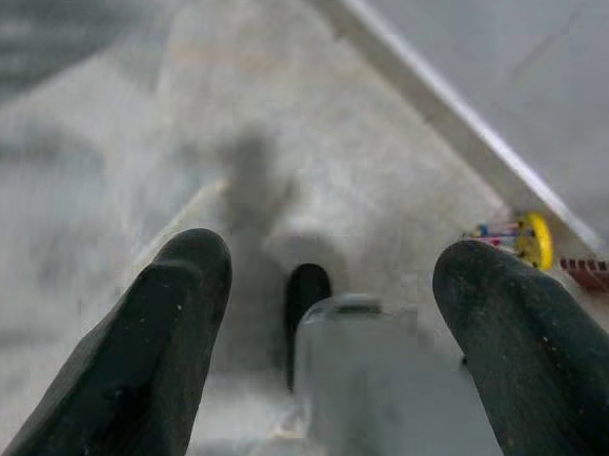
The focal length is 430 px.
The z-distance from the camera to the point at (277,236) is 25 in.
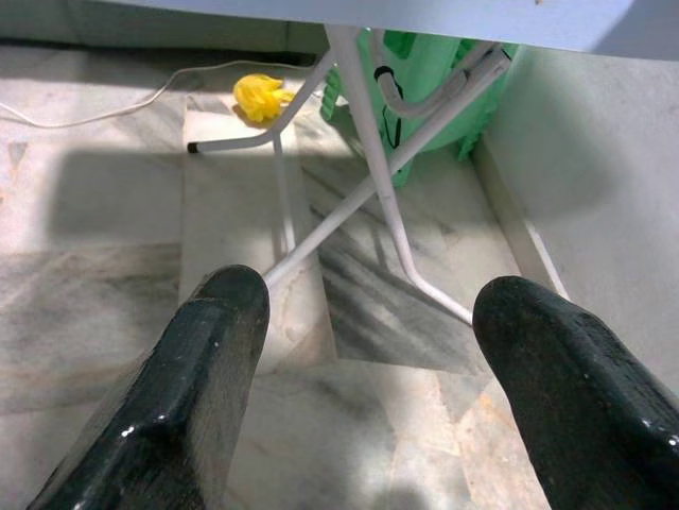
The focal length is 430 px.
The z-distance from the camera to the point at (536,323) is 3 in.
